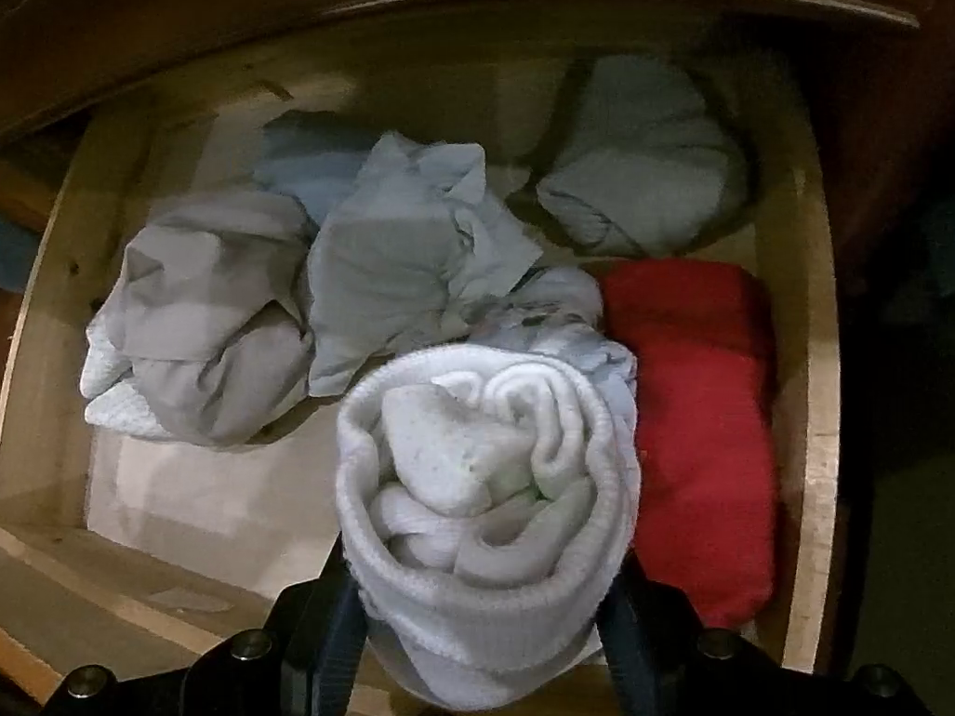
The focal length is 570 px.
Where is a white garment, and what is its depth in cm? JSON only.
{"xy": [482, 594], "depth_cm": 8.2}
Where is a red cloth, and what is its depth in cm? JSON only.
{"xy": [694, 322], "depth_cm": 18.0}
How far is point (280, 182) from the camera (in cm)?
24.2
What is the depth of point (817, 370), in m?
0.145
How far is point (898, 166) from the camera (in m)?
0.132
